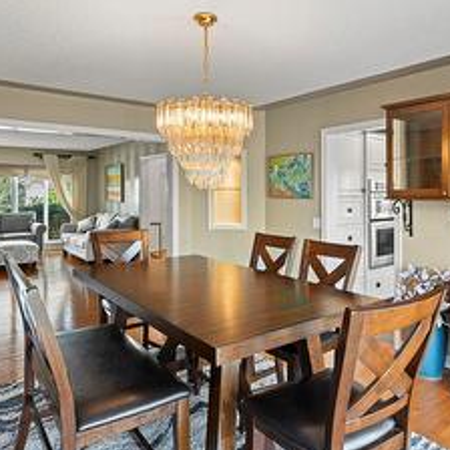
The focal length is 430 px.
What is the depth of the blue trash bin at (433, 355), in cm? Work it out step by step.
Edge pixels: (442, 324), (429, 379)
True span ≈ 41.2 cm
Span in the image = √((442 - 429)² + (379 - 324)²) = 57 px
Distance from the camera = focal length · true span / span in the image = 430 · 41.2 / 57 = 310.8 cm
